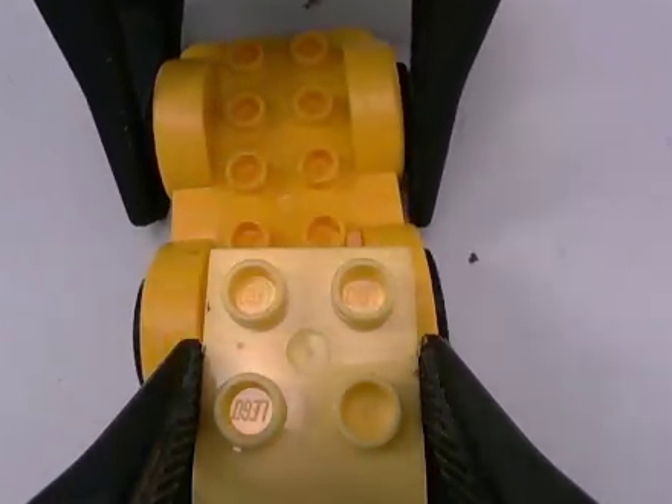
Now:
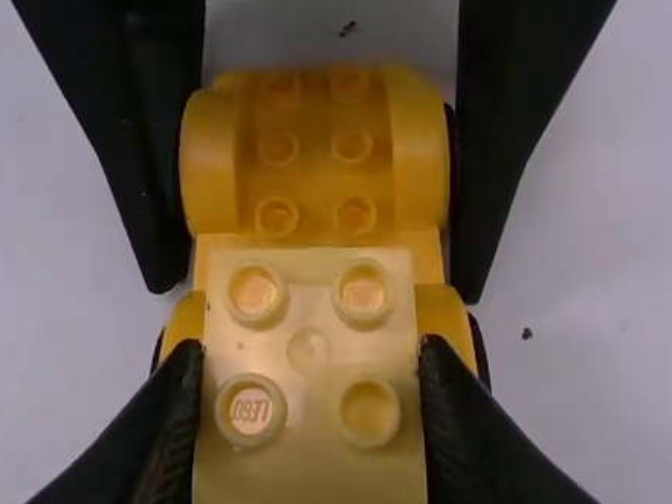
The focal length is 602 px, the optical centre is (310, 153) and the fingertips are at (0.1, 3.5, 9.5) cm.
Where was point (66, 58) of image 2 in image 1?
[58, 5]
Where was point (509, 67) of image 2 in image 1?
out of view
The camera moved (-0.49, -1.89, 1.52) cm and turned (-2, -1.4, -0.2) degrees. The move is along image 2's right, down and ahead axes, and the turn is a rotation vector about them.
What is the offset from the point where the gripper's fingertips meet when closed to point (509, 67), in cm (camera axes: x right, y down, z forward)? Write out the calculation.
Match in image 1: out of view, so can't triangulate
Depth by eye ~ 9.8 cm
Right of the camera = (x - centre x) * depth / focal length = (509 - 310) * 9.8 / 602 = 3.2 cm
Down from the camera = (y - centre y) * depth / focal length = (67 - 153) * 9.8 / 602 = -1.4 cm
Offset = (right, down, depth) - fingertips = (3.2, -1.4, 9.8) - (0.1, 3.5, 9.5) = (3.1, -4.9, 0.3) cm
Is that point where the fingertips would close? no
